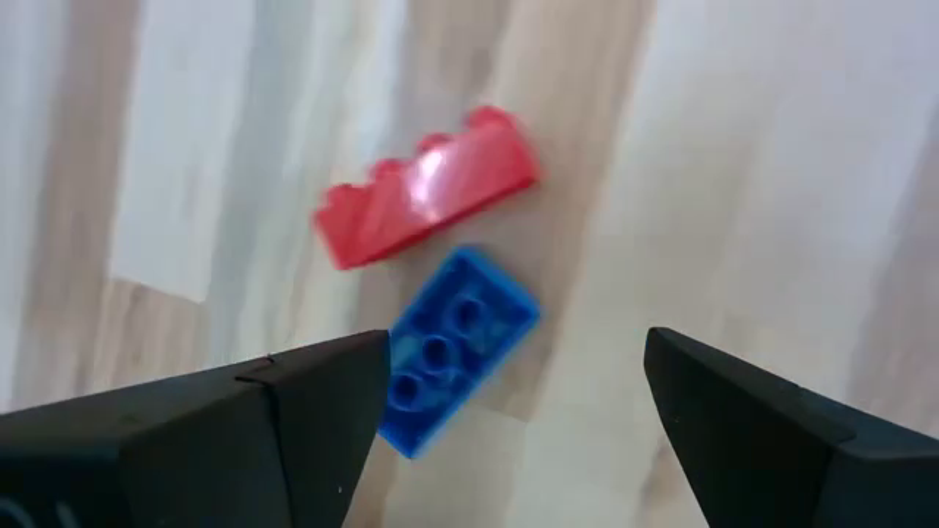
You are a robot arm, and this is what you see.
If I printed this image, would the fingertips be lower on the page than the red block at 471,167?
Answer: Yes.
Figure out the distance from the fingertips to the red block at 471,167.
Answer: Approximately 2 in.
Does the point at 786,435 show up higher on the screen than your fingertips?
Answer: No.
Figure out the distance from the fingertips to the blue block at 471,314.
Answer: Approximately 2 in.
